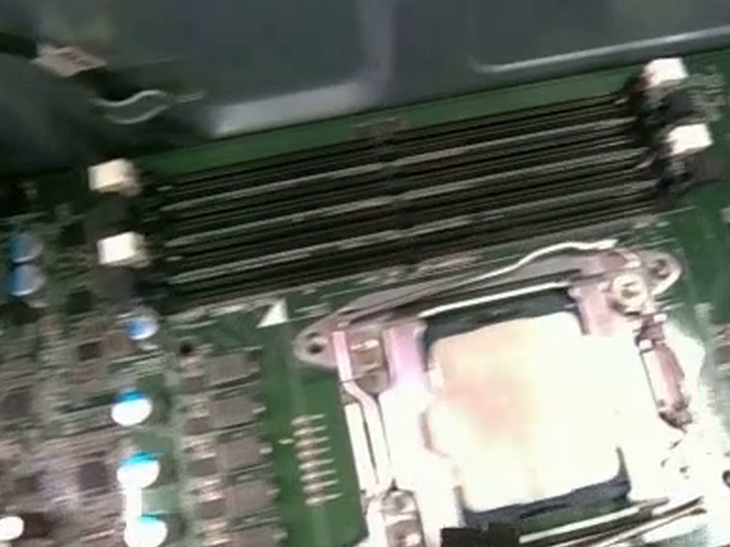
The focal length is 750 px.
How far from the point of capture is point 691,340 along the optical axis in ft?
0.623

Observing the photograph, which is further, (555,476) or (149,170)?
(149,170)

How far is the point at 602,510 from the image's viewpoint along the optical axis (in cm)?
17.5

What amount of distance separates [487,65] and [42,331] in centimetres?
13.7

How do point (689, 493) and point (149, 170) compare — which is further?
point (149, 170)

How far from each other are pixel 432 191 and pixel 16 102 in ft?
0.341

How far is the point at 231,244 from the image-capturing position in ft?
0.659

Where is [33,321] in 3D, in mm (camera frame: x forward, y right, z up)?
(201, -85, -12)

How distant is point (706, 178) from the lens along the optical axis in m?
0.185

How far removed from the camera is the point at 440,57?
198 millimetres

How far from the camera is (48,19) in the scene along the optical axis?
0.536 ft

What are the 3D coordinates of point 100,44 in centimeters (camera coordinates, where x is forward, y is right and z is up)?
(17.4, -5.9, 5.2)

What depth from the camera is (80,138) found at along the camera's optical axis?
0.203 meters

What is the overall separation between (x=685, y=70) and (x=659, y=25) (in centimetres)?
2.0

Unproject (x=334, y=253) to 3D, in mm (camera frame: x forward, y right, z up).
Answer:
(199, -8, 5)

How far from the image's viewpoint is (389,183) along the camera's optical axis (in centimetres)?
20.3

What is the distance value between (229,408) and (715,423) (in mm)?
122

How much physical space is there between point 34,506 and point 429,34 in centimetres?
15.0

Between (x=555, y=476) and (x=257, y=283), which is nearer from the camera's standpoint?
(x=555, y=476)

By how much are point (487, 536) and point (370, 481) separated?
1.71 inches

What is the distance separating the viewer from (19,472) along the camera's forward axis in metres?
0.190
